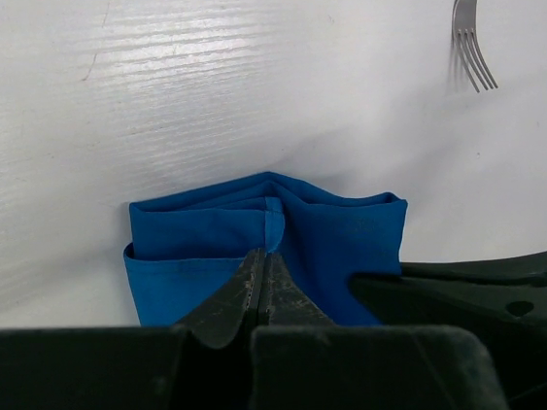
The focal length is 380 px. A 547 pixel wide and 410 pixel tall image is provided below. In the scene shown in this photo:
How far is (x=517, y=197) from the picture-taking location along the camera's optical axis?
0.355 metres

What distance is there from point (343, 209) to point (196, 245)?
0.224ft

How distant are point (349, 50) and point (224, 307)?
17.7 centimetres

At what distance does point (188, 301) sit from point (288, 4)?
0.494 feet

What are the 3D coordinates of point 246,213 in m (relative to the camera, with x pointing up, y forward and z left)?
(-0.004, 0.173, 0.012)

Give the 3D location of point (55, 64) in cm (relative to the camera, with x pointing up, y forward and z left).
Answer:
(5.3, 14.6, 8.3)

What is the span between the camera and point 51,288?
0.162 meters

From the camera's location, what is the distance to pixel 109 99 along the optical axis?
15.8cm

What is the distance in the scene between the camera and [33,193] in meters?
0.151

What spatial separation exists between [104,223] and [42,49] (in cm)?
7.1

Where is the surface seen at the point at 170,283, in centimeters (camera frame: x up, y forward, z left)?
(-3.4, 16.7, 4.5)

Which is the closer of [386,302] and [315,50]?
[386,302]

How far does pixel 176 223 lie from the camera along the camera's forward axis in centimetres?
16.9

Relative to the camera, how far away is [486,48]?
279mm

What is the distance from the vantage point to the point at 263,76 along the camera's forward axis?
191 millimetres

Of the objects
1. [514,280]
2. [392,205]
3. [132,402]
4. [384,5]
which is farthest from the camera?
[384,5]

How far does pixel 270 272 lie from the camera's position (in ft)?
0.374

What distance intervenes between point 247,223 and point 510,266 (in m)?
0.112

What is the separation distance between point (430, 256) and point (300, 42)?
19.8cm

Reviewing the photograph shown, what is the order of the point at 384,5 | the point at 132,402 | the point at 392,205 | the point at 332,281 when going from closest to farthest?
the point at 132,402, the point at 392,205, the point at 332,281, the point at 384,5

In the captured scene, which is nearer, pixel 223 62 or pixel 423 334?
pixel 423 334

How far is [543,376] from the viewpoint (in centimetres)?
13.2

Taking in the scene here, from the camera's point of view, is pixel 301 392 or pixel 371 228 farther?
pixel 371 228
